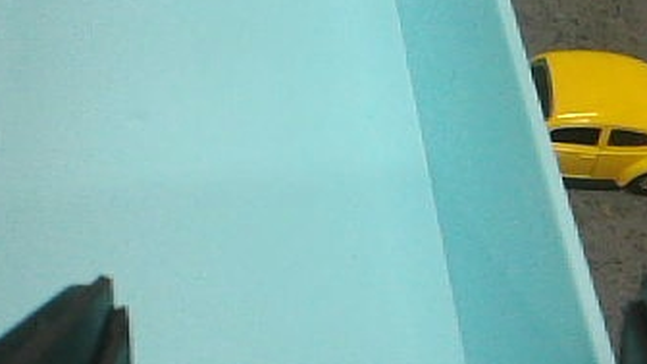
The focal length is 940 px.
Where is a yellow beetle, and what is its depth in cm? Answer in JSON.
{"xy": [626, 128], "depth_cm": 33.5}
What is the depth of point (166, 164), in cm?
34.5
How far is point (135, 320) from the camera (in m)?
0.31
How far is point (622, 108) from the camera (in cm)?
33.7
